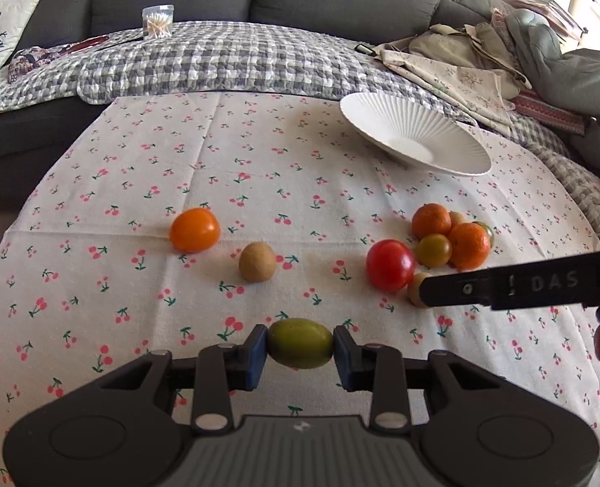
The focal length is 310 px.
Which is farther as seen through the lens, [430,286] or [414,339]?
[414,339]

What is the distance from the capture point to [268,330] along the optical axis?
0.142 meters

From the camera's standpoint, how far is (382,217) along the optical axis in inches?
10.86

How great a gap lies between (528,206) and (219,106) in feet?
1.556

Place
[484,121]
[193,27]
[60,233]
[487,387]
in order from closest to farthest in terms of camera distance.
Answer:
[487,387]
[60,233]
[484,121]
[193,27]

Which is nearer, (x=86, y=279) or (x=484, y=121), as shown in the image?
(x=86, y=279)

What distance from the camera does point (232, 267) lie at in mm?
215

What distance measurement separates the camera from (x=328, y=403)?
158 mm

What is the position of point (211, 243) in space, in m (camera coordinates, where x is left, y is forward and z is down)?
(0.064, 0.216, 0.000)

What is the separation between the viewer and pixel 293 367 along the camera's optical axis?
0.445 feet

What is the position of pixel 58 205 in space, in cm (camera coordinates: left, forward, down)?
(23.5, 22.8, -4.1)

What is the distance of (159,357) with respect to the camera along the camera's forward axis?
0.286 feet

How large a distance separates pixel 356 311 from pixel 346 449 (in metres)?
0.157

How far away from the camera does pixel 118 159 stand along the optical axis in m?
0.283

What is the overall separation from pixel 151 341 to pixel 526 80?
0.858 meters

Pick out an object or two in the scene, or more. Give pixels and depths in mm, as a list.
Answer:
- small green fruit (301,342): 133 mm
- lone tan fruit (257,261): 199 mm
- orange tomato (194,230): 206 mm
- cherry-print tablecloth (264,165): 307 mm

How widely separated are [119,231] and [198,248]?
0.077 metres

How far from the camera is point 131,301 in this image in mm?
182
